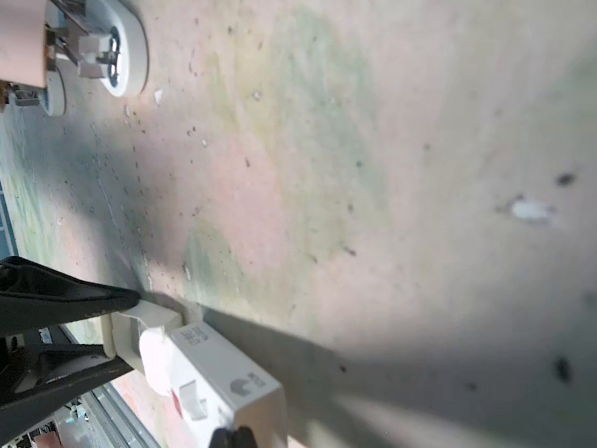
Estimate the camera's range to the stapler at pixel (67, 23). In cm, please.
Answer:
~12.4 cm
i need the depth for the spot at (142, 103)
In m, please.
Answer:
~0.136 m
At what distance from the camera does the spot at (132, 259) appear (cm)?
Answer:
~17.6 cm
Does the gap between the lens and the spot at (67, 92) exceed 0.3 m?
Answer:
no
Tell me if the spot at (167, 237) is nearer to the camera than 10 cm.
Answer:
no
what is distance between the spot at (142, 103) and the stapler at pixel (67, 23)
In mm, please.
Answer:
~37 mm
